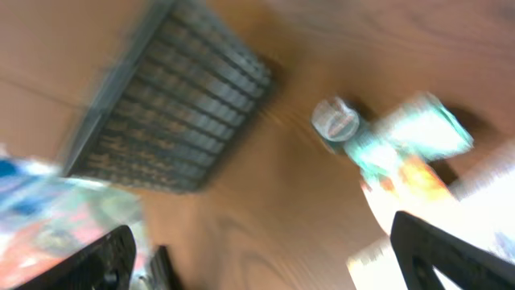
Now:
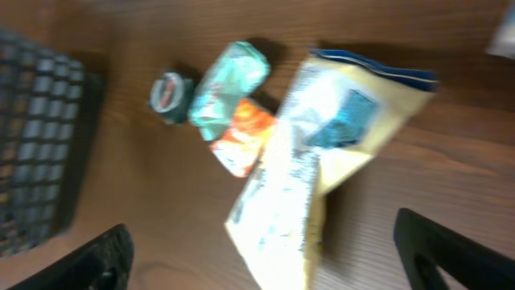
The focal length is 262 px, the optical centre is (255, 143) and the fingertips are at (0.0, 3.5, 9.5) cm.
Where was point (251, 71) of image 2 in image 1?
[443, 141]
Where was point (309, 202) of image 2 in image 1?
out of view
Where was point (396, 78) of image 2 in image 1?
out of view
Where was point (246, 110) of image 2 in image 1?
[417, 173]
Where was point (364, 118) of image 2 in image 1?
out of view
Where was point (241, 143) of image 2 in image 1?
[396, 196]
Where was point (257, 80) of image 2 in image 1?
[447, 153]
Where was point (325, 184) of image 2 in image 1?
out of view
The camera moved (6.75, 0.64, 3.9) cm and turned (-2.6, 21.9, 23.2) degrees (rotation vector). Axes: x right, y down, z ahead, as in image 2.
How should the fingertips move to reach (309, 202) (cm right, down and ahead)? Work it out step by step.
In image 1: out of view, so can't triangulate
Estimated depth ≈ 16.9 cm
Right of the camera = (x - centre x) · depth / focal length = (309 - 255) · 16.9 / 262 = 3.5 cm
Down from the camera = (y - centre y) · depth / focal length = (202 - 143) · 16.9 / 262 = 3.8 cm
Offset = (right, down, depth) - fingertips = (3.5, 3.8, 16.9) - (0.0, 3.5, 9.5) = (3.5, 0.3, 7.4) cm
Would the fingertips close on that exact spot? no
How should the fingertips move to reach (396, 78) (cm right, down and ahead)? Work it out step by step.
In image 1: out of view, so can't triangulate
Estimated depth ≈ 16.8 cm
Right of the camera = (x - centre x) · depth / focal length = (396 - 255) · 16.8 / 262 = 9.0 cm
Down from the camera = (y - centre y) · depth / focal length = (78 - 143) · 16.8 / 262 = -4.2 cm
Offset = (right, down, depth) - fingertips = (9.0, -4.2, 16.8) - (0.0, 3.5, 9.5) = (9.0, -7.7, 7.3) cm
Would the fingertips close on that exact spot? no
